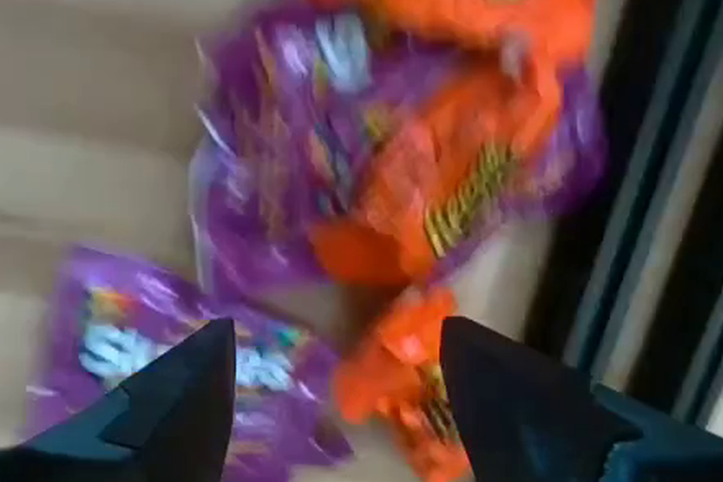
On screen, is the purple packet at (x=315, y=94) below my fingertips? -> No.
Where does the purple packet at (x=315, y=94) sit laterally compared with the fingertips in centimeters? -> Approximately 0.7 cm left.
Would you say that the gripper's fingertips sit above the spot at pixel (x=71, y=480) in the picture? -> Yes.
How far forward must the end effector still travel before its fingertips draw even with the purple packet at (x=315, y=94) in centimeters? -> About 5.0 cm.
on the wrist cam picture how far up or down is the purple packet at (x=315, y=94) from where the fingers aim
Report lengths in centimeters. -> 4.5 cm up relative to the gripper axis.
